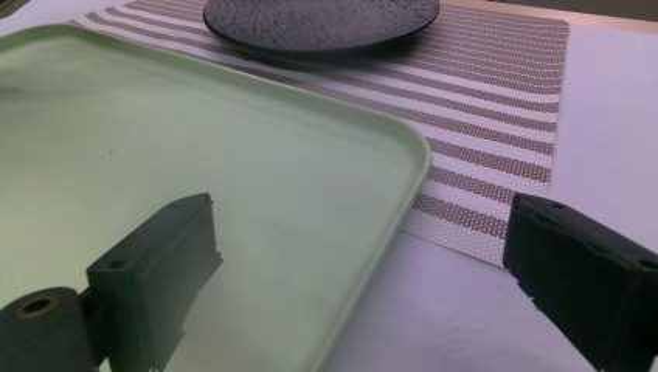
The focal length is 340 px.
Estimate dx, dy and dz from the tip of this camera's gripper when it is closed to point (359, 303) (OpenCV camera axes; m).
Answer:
(0.003, 0.040, 0.020)

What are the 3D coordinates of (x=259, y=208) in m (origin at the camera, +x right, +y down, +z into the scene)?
(-0.033, 0.011, 0.163)

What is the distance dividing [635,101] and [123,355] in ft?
0.970

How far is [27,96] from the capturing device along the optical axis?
0.241 metres

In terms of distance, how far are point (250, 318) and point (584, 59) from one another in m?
0.300

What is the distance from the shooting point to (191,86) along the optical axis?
24.2cm

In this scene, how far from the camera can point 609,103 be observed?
0.217 meters

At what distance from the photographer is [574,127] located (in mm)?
201

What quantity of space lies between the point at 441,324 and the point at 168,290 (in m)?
0.100

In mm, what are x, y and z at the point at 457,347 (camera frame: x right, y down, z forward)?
(46, 58, 120)

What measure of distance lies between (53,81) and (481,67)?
1.070 feet

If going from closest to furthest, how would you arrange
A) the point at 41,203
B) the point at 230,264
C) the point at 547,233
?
the point at 547,233 < the point at 230,264 < the point at 41,203

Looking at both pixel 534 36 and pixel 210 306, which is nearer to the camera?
pixel 210 306

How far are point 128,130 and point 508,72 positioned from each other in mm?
265

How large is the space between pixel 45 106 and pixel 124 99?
0.054 m

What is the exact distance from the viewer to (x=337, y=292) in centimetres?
13.3

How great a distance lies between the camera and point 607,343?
6.7 centimetres

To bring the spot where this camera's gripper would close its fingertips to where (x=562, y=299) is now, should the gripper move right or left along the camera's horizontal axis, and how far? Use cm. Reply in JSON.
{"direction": "right", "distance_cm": 4.5}

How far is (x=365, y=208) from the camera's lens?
161mm

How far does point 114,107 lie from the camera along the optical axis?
0.227m

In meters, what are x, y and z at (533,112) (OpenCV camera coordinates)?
(0.130, -0.047, 0.213)

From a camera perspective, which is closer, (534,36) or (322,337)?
(322,337)

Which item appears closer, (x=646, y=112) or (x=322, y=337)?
(x=322, y=337)

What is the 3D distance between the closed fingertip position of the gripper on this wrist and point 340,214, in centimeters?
4.8

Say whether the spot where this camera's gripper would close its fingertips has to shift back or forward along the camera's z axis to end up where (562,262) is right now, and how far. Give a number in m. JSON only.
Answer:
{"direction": "back", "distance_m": 0.036}

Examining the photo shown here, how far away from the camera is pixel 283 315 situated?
0.420 ft

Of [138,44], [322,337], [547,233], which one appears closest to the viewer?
[547,233]
